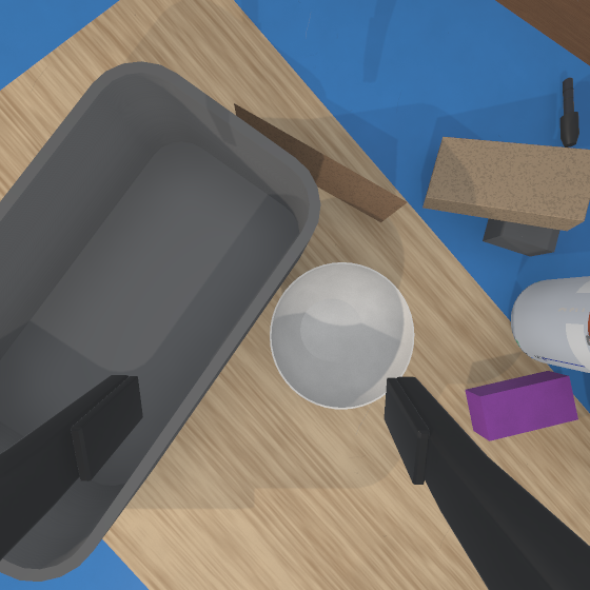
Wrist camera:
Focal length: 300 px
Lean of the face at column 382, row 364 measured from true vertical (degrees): 29
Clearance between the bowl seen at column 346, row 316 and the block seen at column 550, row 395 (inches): 2.9
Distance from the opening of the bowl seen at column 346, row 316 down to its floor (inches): 1.5
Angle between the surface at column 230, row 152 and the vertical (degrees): 0
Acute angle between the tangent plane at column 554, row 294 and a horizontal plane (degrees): 90
